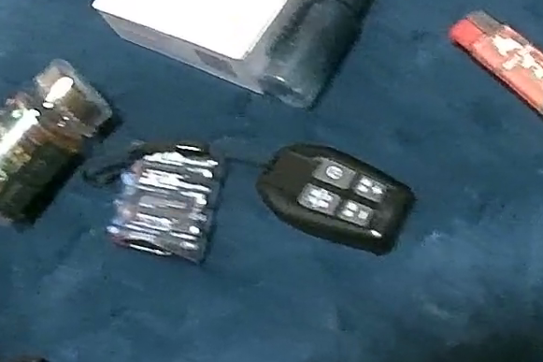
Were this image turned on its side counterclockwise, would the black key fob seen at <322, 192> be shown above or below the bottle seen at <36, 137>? above
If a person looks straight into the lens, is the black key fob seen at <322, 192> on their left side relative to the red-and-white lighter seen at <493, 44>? no
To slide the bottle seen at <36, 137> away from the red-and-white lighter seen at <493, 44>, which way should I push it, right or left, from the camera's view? left
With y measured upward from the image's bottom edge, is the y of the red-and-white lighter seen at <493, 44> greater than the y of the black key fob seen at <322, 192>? yes
